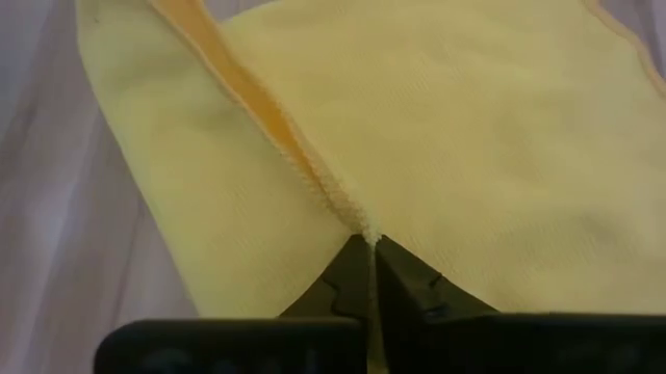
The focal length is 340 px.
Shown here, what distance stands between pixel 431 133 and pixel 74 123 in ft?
0.555

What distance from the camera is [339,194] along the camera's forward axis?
0.434 ft

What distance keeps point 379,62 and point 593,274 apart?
12.2 cm

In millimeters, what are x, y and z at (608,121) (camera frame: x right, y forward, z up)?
(116, 142, 29)

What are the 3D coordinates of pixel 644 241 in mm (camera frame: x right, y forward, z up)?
(118, 128, -20)

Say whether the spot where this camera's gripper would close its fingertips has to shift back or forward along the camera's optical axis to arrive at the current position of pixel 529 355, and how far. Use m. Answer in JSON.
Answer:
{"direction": "back", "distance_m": 0.074}

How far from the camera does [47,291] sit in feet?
0.463

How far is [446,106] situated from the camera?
0.484 ft

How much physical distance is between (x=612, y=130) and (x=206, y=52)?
17.7cm

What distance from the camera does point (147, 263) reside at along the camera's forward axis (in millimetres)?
142

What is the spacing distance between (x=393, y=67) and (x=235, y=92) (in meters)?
0.072

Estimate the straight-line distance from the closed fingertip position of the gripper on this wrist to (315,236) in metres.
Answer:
0.028

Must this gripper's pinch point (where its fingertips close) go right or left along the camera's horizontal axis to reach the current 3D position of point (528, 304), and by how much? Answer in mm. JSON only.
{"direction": "right", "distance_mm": 60}

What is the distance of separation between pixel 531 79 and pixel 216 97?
138mm

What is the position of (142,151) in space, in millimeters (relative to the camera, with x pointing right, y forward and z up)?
(-81, 142, 16)

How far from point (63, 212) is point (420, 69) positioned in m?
0.174

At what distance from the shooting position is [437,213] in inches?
5.24

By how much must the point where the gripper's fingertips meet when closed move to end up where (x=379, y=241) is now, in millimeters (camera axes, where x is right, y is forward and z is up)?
(2, -11, 3)

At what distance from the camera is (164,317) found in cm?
13.8

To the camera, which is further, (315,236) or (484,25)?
(484,25)

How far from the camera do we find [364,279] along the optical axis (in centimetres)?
7.4

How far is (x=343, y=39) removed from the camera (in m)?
0.160

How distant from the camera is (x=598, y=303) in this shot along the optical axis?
0.122 m

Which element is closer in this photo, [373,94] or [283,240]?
[283,240]
